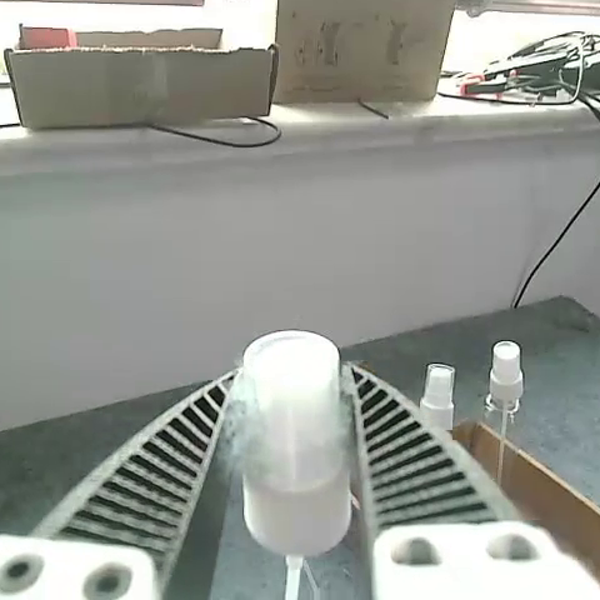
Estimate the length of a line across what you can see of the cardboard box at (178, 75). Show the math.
Actual size: about 17.7 cm
Edge pixels: (11, 82), (274, 72)
Apparent size = sqrt((274 - 11)^2 + (82 - 72)^2) = 263 px
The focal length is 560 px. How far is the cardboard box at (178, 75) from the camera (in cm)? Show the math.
Distance = focal length * actual size / apparent size = 560 * 17.7 / 263 = 37.7 cm
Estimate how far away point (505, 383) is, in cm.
41.1
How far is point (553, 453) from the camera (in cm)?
53.4
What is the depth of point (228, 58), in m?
0.39
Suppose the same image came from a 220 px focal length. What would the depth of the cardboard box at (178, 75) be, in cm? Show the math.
Distance = focal length * actual size / apparent size = 220 * 17.7 / 263 = 14.8 cm
